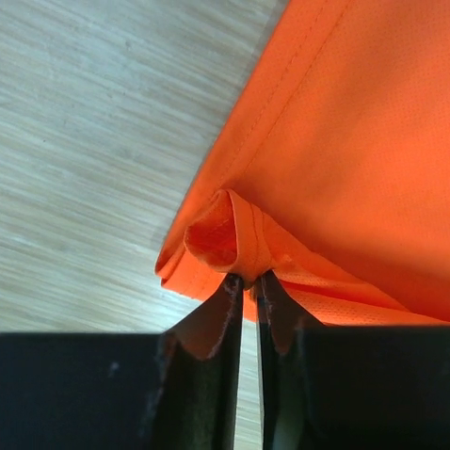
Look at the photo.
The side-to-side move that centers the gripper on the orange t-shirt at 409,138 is 6.4 cm right.
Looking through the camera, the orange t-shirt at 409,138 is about 14.9 cm away.
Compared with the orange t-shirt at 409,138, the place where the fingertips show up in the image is lower.
